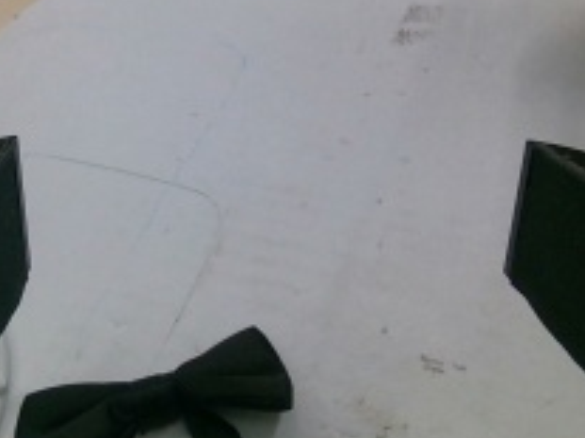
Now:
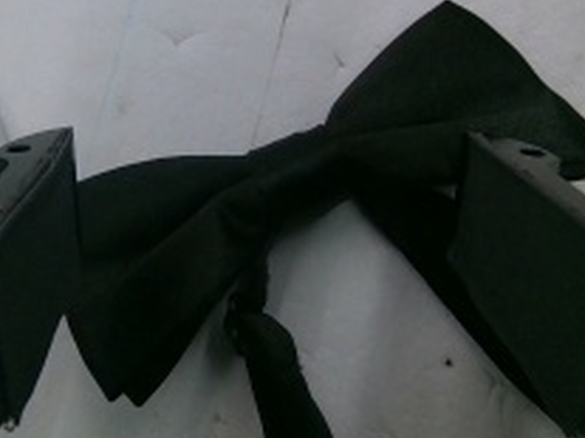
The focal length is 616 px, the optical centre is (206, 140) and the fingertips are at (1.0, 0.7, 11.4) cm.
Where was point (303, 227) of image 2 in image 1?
[154, 429]
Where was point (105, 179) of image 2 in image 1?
[56, 389]
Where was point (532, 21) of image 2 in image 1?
[297, 344]
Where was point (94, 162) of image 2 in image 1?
[55, 381]
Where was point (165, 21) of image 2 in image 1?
[113, 314]
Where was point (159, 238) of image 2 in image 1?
[74, 419]
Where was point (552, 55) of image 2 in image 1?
[302, 363]
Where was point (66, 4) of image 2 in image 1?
[65, 295]
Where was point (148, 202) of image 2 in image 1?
[74, 400]
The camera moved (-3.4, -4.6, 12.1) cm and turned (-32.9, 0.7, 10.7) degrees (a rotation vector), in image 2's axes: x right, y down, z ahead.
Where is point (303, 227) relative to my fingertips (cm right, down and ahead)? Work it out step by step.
Same point in image 1: (154, 429)
Lens distortion: small
Without the rotation = (154, 429) rotated by (32.9, -0.7, -10.7) degrees = (169, 63)
Disparity in y = 63 − 227 = -164 px
Pixels from centre = 63 − 140 = -77 px
Depth = (focal length × move down − pixels from centre × move ahead) ÷ disparity = (616 × (-4.6) − (-77) × 12.1) ÷ (-164) = (-2833.6 − (-931.7)) ÷ (-164) = -1901.9 ÷ (-164) = 11.6 cm
Right of the camera = (x − centre x) × depth ÷ focal length = (303 − 206) × 11.6 ÷ 616 = 1.8 cm
Down from the camera = (y − centre y) × depth ÷ focal length = (227 − 140) × 11.6 ÷ 616 = 1.6 cm
Offset = (right, down, depth) − fingertips = (1.8, 1.6, 11.6) − (1.0, 0.7, 11.4) = (0.8, 0.9, 0.2) cm
Would the fingertips close on that exact spot? yes
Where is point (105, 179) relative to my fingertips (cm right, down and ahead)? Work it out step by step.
Same point in image 1: (56, 389)
Lens distortion: small
Without the rotation = (56, 389) rotated by (32.9, -0.7, -10.7) degrees = (72, 46)
Disparity in y = 46 − 179 = -133 px
Pixels from centre = 46 − 140 = -94 px
Depth = (focal length × move down − pixels from centre × move ahead) ÷ disparity = (616 × (-4.6) − (-94) × 12.1) ÷ (-133) = (-2833.6 − (-1137.4)) ÷ (-133) = -1696.2 ÷ (-133) = 12.8 cm
Right of the camera = (x − centre x) × depth ÷ focal length = (105 − 206) × 12.8 ÷ 616 = -2.1 cm
Down from the camera = (y − centre y) × depth ÷ focal length = (179 − 140) × 12.8 ÷ 616 = 0.8 cm
Offset = (right, down, depth) − fingertips = (-2.1, 0.8, 12.8) − (1.0, 0.7, 11.4) = (-3.1, 0.1, 1.4) cm
Would the fingertips close on that exact spot? maybe
